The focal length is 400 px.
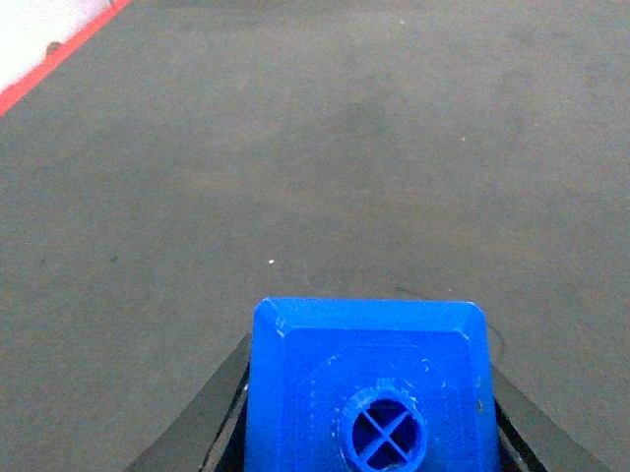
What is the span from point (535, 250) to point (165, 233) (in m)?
0.35

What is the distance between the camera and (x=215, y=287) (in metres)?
0.35

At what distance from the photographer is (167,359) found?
12.05 inches

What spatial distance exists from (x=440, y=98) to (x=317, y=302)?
1.843 ft

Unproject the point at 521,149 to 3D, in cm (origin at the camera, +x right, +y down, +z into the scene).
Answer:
(23.7, -11.5, 47.4)

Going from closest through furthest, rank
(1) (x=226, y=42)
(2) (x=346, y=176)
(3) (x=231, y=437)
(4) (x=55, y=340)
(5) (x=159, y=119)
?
1. (3) (x=231, y=437)
2. (4) (x=55, y=340)
3. (2) (x=346, y=176)
4. (5) (x=159, y=119)
5. (1) (x=226, y=42)

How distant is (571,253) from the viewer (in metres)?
0.36

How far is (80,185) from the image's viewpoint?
1.508 feet

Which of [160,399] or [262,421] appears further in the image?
[160,399]

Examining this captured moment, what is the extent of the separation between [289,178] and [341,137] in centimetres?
10.2

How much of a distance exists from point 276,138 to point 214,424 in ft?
1.56

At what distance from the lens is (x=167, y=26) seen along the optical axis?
813 millimetres

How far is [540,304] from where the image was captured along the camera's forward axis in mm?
324

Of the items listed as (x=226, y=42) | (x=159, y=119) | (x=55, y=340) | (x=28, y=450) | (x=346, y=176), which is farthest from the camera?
(x=226, y=42)

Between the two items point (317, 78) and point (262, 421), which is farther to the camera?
point (317, 78)

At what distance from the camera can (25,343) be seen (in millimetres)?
320

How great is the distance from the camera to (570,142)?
48.1 cm

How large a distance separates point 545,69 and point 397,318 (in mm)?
700

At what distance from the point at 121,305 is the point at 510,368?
0.32 m

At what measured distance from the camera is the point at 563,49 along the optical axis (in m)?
0.66

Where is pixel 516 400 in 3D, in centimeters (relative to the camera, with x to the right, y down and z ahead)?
(3.5, 2.8, 7.2)

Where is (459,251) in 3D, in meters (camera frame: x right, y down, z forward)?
(0.126, 0.005, 0.367)

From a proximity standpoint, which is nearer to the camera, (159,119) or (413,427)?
(413,427)
